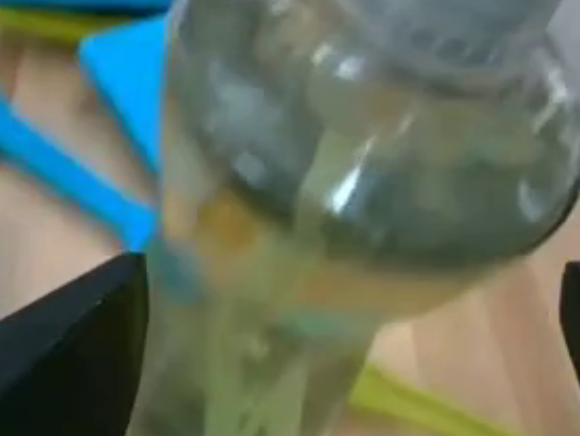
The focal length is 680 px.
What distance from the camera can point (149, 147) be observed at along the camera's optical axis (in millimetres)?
306

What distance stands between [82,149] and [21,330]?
0.802ft

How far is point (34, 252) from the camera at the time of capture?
0.909 feet

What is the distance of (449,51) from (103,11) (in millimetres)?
280

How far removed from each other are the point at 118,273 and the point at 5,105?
23.6cm

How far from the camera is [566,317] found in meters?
0.107

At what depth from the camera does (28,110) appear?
12.30 inches

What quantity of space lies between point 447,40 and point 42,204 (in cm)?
23.0

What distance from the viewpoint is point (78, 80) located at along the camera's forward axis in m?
0.331

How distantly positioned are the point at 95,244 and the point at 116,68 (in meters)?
0.088

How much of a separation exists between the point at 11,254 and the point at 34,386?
0.220m

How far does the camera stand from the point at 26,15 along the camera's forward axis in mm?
325

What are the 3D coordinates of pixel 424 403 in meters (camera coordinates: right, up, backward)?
(0.055, -0.076, -0.283)

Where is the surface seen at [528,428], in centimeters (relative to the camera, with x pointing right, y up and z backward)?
(10.6, -9.3, -30.4)

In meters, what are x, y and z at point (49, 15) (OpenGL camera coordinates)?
(-0.119, 0.100, -0.331)

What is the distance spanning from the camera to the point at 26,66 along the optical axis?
325mm

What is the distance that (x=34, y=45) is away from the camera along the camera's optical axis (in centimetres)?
33.4

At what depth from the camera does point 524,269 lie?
35.6 cm
